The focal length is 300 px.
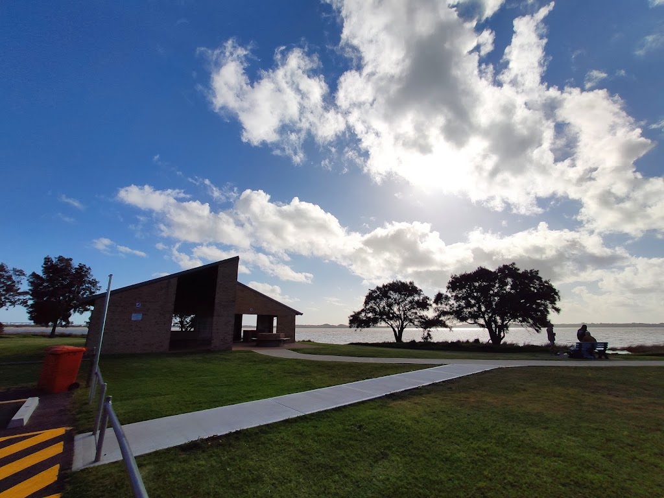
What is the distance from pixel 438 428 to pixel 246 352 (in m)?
15.3

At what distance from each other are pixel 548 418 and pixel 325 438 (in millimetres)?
4598

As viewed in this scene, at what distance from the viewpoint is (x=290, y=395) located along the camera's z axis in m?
7.59

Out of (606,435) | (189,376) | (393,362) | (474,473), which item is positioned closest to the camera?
(474,473)

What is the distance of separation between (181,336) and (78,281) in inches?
842

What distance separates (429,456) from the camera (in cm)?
434

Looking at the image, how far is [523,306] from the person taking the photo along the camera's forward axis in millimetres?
32594

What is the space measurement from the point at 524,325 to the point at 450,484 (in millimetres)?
35633

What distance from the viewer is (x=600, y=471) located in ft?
13.0

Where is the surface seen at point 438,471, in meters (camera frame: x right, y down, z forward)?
(1.37, 2.87, 3.93)

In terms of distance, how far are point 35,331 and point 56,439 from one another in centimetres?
6205

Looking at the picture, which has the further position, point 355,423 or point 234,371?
point 234,371

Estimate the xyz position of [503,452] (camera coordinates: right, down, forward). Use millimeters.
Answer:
(2512, 2987, 4465)

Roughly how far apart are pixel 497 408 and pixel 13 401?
11.2 m

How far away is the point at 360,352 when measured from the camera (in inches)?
756

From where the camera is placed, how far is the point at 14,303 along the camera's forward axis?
38.0m

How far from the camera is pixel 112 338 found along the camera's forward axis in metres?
16.7

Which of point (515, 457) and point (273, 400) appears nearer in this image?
point (515, 457)

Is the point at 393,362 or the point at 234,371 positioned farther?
the point at 393,362

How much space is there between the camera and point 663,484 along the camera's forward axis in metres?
3.70

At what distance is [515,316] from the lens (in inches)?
1296

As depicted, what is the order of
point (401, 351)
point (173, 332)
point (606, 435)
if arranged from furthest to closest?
1. point (173, 332)
2. point (401, 351)
3. point (606, 435)

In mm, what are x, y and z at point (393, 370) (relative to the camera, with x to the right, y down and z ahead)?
(2317, 4550, 11406)
